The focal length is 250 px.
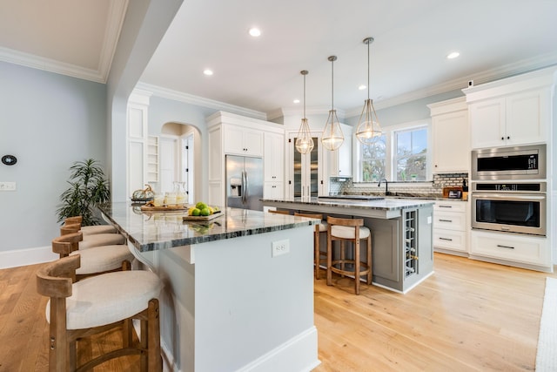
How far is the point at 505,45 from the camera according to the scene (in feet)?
10.3

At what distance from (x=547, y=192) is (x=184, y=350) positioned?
4.33m

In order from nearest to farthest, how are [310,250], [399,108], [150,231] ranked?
[150,231]
[310,250]
[399,108]

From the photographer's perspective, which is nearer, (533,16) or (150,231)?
(150,231)

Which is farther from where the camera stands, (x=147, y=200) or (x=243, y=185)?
(x=243, y=185)

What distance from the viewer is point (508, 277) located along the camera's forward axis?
117 inches

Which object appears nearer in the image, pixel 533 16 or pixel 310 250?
pixel 310 250

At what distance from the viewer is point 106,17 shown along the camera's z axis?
2650 millimetres

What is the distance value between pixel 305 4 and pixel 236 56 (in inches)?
49.2

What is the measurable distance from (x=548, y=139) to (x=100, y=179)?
6148 millimetres

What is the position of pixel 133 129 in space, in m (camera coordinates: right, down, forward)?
(-2.24, -0.88, 3.83)

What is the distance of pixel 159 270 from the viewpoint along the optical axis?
1.51m

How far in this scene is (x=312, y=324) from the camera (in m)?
1.64

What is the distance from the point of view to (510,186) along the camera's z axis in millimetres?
3352

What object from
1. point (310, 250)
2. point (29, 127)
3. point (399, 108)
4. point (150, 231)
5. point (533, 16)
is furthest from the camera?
point (399, 108)

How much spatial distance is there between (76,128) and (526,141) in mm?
6327

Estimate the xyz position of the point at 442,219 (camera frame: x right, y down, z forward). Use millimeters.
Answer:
(2653, 535, 4004)

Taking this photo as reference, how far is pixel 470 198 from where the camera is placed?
368cm

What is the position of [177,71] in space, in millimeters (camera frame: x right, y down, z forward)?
(-1515, -1732, 3732)

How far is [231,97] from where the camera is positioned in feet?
15.9

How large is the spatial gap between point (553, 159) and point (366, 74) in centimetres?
283

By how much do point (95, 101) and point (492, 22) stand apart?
5324 millimetres

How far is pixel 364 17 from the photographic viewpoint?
2.57 metres
